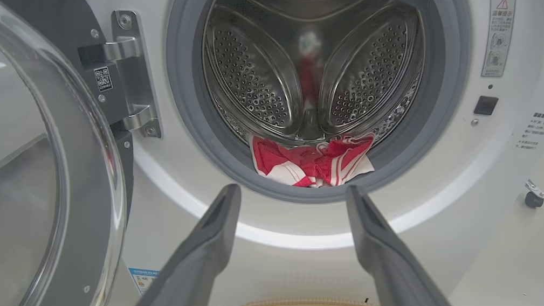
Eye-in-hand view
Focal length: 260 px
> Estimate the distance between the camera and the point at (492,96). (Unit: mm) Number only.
275
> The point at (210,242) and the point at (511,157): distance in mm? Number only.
376
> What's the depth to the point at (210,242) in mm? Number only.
77
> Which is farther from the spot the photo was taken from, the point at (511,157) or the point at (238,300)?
point at (238,300)
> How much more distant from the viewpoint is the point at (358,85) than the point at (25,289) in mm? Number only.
424
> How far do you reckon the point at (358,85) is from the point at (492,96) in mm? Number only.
364
